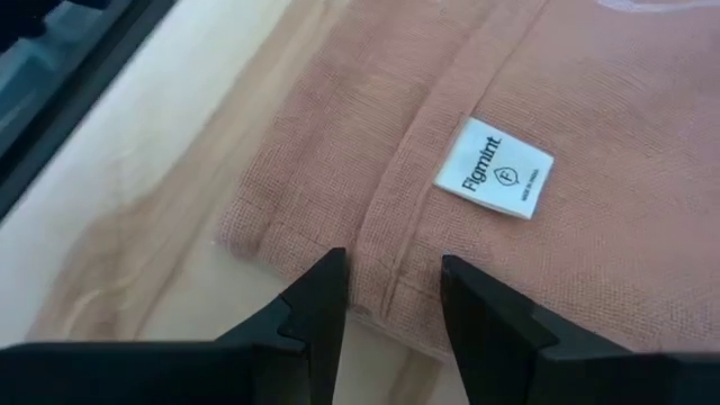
Measure the width of the small white label from the image.
[A] 1.6cm
[B] 3.0cm

[B] 3.0cm

Using depth, how far is the small white label at 496,169 from the cloth at 586,74?
[A] 5.0cm
[B] 1.5cm
[C] 2.2cm
[D] 3.3cm

[A] 5.0cm

